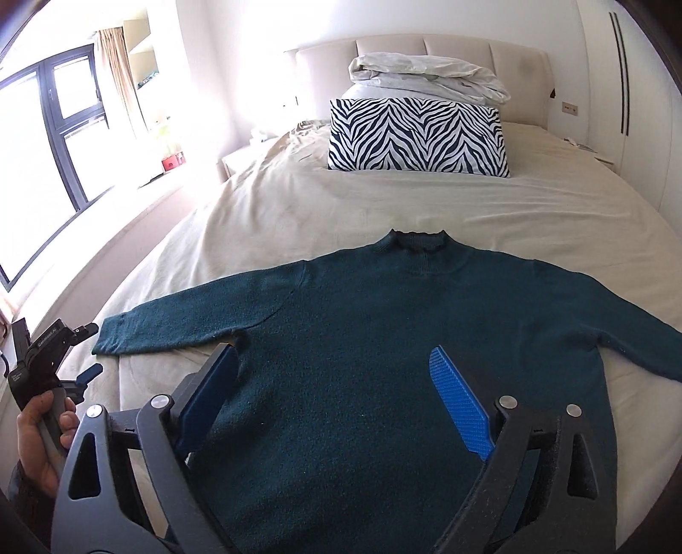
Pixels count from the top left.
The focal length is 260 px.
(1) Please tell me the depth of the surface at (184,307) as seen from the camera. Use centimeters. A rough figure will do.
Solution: Approximately 41 centimeters
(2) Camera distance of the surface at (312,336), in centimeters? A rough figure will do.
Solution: Approximately 33 centimeters
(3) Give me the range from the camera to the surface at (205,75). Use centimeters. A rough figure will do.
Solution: Approximately 153 centimeters
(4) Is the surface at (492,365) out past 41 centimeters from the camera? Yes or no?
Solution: No
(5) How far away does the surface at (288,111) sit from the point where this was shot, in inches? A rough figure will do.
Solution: Approximately 77 inches
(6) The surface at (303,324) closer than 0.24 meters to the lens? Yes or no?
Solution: No
